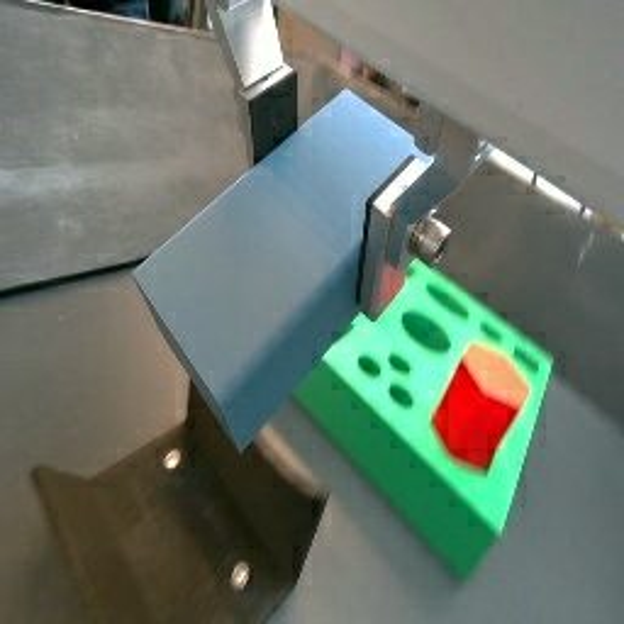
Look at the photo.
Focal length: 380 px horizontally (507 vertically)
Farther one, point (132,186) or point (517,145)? Farther: point (132,186)
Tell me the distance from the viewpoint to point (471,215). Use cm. Roughly 53.9 cm from the viewpoint.
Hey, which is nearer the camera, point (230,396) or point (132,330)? Point (230,396) is closer.
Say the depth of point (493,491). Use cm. Approximately 26.7 cm.
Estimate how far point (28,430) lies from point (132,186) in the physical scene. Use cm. Somewhere around 21.9 cm.
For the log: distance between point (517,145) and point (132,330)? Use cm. Roughly 33.9 cm.
